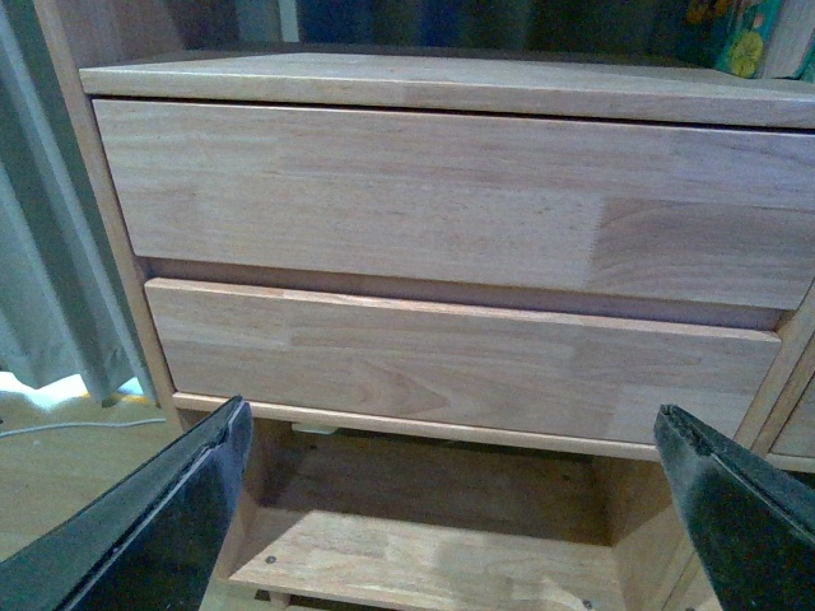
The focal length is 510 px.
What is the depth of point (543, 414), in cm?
46.6
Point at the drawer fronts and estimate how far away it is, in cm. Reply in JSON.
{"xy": [432, 191], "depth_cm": 36.7}
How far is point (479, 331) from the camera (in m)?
0.425
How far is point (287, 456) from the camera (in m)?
0.905
